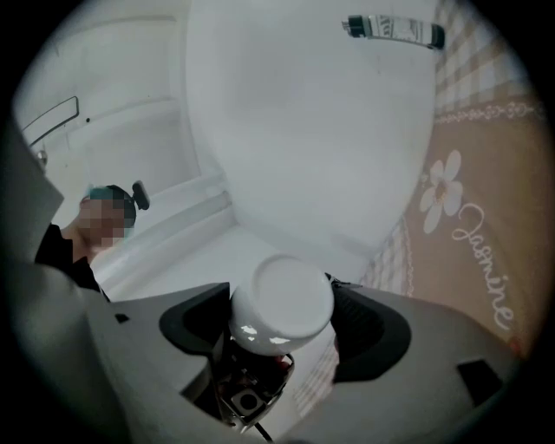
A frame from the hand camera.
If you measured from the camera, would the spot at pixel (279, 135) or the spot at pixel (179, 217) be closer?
The spot at pixel (279, 135)
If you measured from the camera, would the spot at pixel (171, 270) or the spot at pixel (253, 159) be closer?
The spot at pixel (253, 159)
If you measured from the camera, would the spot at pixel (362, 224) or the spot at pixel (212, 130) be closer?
The spot at pixel (362, 224)
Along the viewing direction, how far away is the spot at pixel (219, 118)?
Approx. 27.2 in
